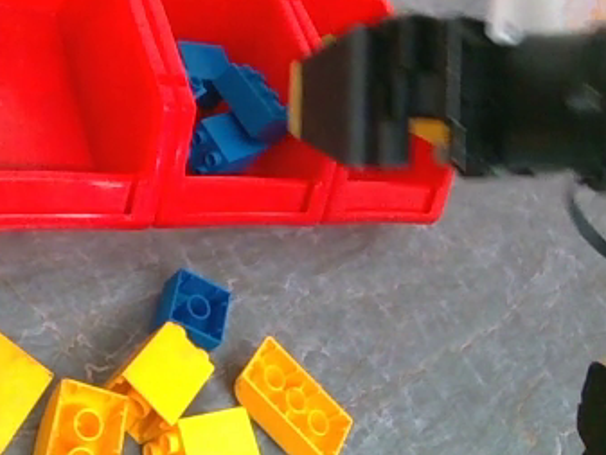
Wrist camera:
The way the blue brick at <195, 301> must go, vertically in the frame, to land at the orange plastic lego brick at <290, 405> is down.
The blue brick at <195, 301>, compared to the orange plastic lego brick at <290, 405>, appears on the left side in the image.
